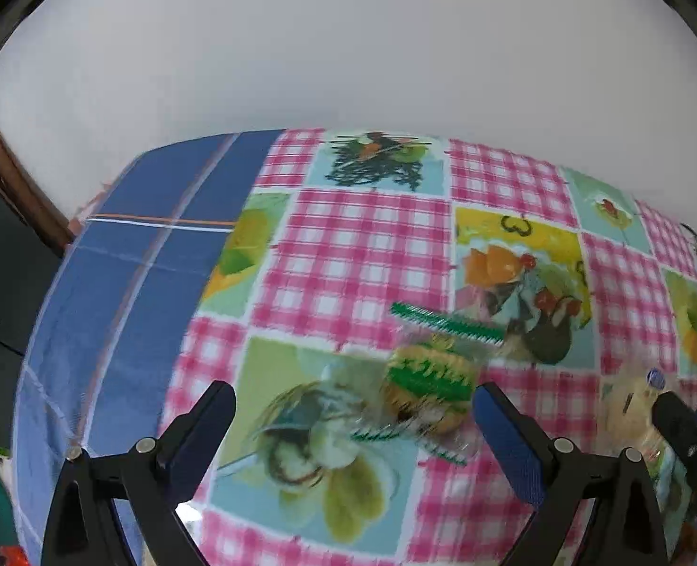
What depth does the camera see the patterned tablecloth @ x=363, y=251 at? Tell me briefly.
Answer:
The patterned tablecloth @ x=363, y=251 has a depth from the camera of 20 cm.
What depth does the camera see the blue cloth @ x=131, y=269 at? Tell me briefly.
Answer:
The blue cloth @ x=131, y=269 has a depth from the camera of 22 cm.
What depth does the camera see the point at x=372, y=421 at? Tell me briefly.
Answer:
The point at x=372, y=421 has a depth from the camera of 13 cm.
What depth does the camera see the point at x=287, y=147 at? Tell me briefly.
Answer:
The point at x=287, y=147 has a depth from the camera of 26 cm.
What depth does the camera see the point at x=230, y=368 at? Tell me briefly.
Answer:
The point at x=230, y=368 has a depth from the camera of 17 cm.
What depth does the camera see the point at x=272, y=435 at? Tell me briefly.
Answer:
The point at x=272, y=435 has a depth from the camera of 15 cm.
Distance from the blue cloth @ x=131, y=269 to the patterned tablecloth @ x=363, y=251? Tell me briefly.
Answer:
From the patterned tablecloth @ x=363, y=251 to the blue cloth @ x=131, y=269 it is 22 cm.
